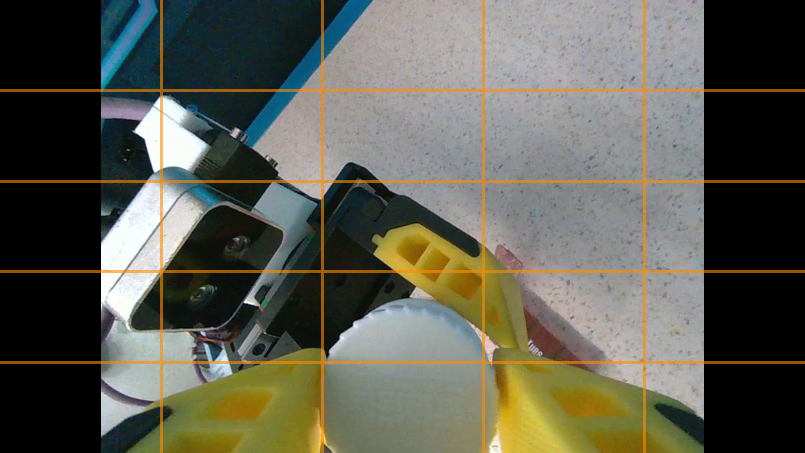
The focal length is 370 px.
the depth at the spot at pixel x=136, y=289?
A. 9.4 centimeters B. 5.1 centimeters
A
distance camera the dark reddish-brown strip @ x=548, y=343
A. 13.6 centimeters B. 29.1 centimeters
B
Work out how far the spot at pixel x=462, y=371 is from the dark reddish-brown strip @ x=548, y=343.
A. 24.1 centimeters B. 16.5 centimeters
A
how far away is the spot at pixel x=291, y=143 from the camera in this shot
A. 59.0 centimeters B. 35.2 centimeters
A
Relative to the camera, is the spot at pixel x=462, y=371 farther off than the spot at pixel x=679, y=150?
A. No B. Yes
A
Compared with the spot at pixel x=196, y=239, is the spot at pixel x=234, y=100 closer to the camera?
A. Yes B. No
B
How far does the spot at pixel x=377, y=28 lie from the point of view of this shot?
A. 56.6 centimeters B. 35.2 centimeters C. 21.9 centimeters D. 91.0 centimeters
A
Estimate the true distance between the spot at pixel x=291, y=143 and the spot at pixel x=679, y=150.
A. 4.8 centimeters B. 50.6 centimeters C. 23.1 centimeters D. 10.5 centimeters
B
